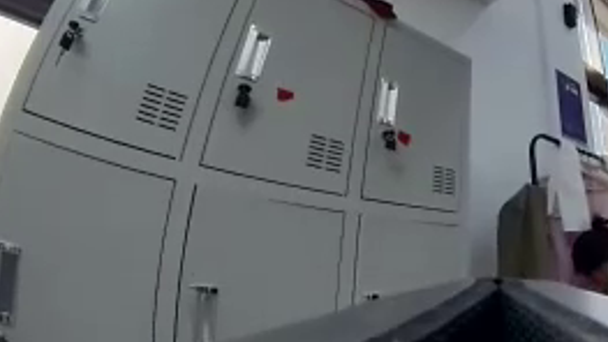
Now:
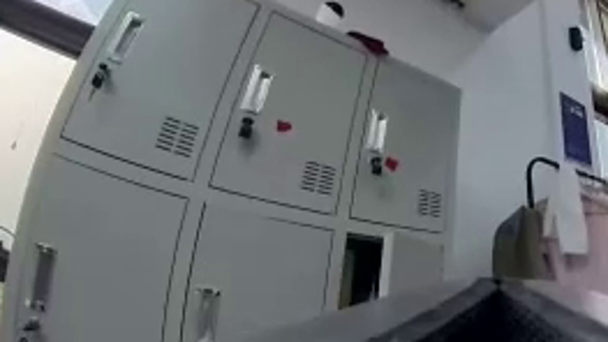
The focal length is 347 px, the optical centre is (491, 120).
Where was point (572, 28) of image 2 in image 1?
[566, 5]
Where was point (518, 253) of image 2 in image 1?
[524, 232]
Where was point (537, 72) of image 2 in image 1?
[532, 49]
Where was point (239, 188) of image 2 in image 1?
[235, 166]
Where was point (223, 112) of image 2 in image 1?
[214, 78]
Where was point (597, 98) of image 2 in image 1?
[589, 76]
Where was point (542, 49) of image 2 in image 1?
[537, 25]
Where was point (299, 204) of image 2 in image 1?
[304, 183]
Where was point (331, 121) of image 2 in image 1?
[338, 90]
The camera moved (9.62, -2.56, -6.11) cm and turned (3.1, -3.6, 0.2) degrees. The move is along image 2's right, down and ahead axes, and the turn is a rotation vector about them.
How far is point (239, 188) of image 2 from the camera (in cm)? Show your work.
In image 1: (235, 166)
Lens distortion: too large to triangulate
Depth by eye ≈ 57.4 cm
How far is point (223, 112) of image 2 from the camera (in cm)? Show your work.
In image 1: (214, 78)
Lens distortion: too large to triangulate
Depth by eye ≈ 59.0 cm
